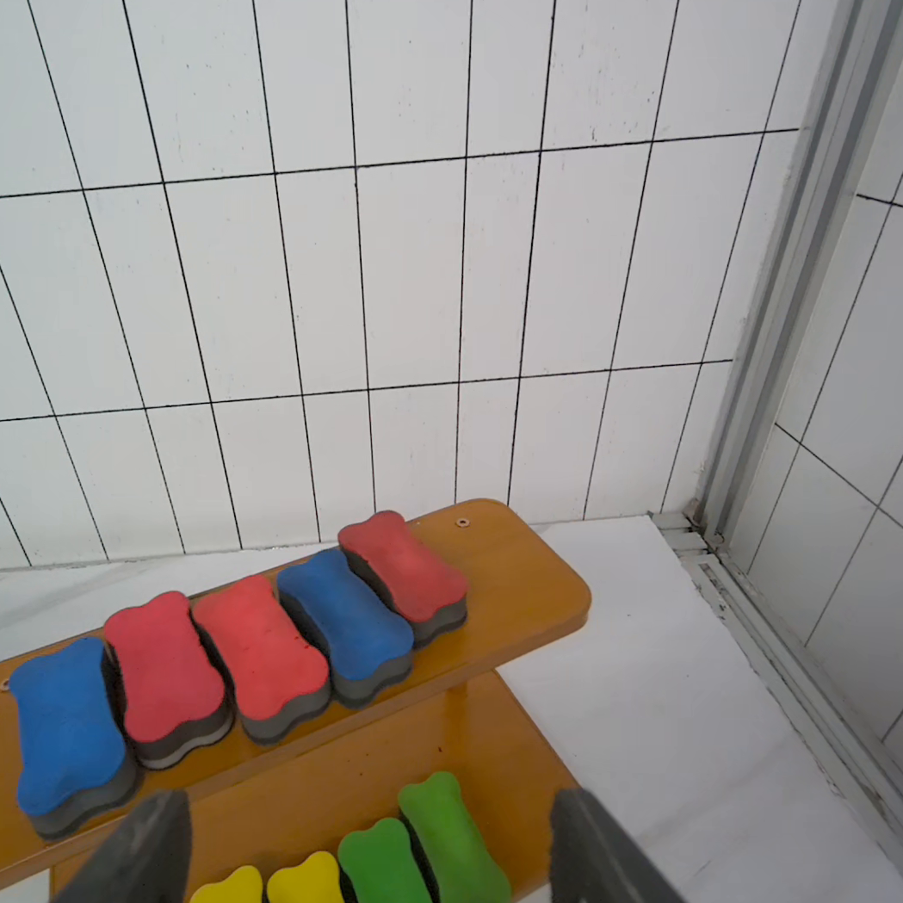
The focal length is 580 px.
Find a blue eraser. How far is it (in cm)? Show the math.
Position in the image: (364, 639)
Edges: (312, 643), (381, 602)
Size in pixels = sqrt((381 - 312)^2 + (643 - 602)^2) = 80 px
Real size ≈ 3.4 cm
Depth = focal length * real size / size in pixels = 580 * 3.4 / 80 = 24.6 cm
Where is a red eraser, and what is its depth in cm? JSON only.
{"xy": [278, 668], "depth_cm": 23.0}
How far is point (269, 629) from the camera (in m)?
0.244
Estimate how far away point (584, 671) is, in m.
0.429
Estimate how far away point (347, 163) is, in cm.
40.7
